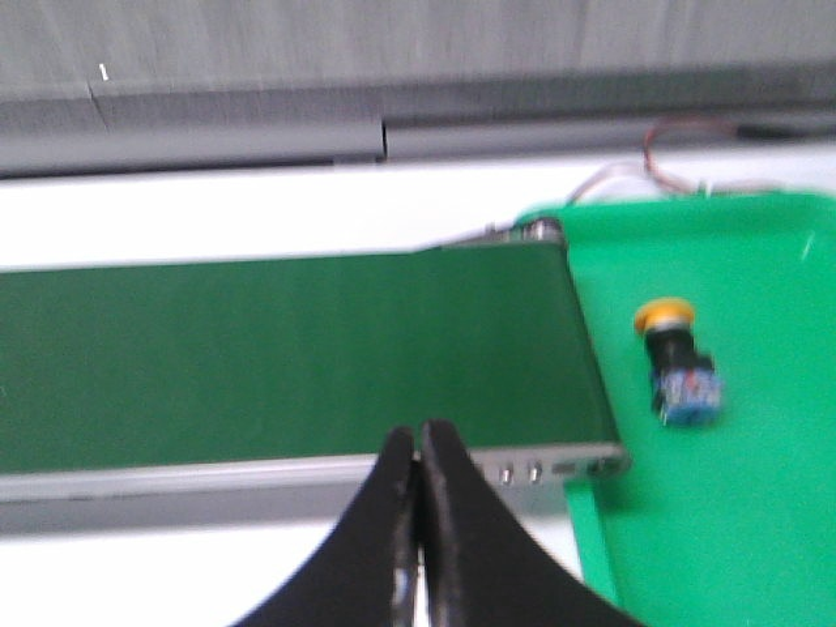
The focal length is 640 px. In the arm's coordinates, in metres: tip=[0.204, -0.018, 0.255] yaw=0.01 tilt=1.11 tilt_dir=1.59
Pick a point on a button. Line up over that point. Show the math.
Button: at (678, 359)
Going straight down, the gripper lands: below the picture
Error right in the picture ≈ 0.142 m
Error up in the picture ≈ 0.177 m
Picture right, in the arm's axes = (cos(yaw), sin(yaw)) = (cos(0.01), sin(0.01)) = (1.000, 0.010)
Picture up, in the arm's axes = (-sin(yaw), cos(yaw)) = (-0.010, 1.000)
Move = error right × picture right + error up × picture up = 0.142 × (1.000, 0.010) + 0.177 × (-0.010, 1.000) = (0.140, 0.178) m
New position = tip + move = (0.204, -0.018) + (0.140, 0.178) = (0.344, 0.160) m
Distance to move = √(0.140² + 0.178²) = 0.226 m
Lined up before the move (within 0.02 m)? 0.226 ≥ 0.02, so no
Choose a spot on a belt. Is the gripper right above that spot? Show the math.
Belt: at (289, 354)
Going straight down, the gripper lands: below the picture
Error right in the picture ≈ -0.079 m
Error up in the picture ≈ 0.161 m
Picture right, in the arm's axes = (cos(yaw), sin(yaw)) = (cos(0.01), sin(0.01)) = (1.000, 0.010)
Picture up, in the arm's axes = (-sin(yaw), cos(yaw)) = (-0.010, 1.000)
Move = error right × picture right + error up × picture up = -0.079 × (1.000, 0.010) + 0.161 × (-0.010, 1.000) = (-0.081, 0.160) m
New position = tip + move = (0.204, -0.018) + (-0.081, 0.160) = (0.123, 0.142) m
Distance to move = √((-0.081)² + 0.160²) = 0.179 m
Lined up (within 0.02 m)? 0.179 ≥ 0.02, so no
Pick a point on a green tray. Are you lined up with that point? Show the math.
Green tray: at (733, 524)
Going straight down, the gripper lands: below the picture
Error right in the picture ≈ 0.154 m
Error up in the picture ≈ 0.090 m
Picture right, in the arm's axes = (cos(yaw), sin(yaw)) = (cos(0.01), sin(0.01)) = (1.000, 0.010)
Picture up, in the arm's axes = (-sin(yaw), cos(yaw)) = (-0.010, 1.000)
Move = error right × picture right + error up × picture up = 0.154 × (1.000, 0.010) + 0.090 × (-0.010, 1.000) = (0.153, 0.092) m
New position = tip + move = (0.204, -0.018) + (0.153, 0.092) = (0.357, 0.074) m
Distance to move = √(0.153² + 0.092²) = 0.179 m
Lined up (within 0.02 m)? 0.179 ≥ 0.02, so no
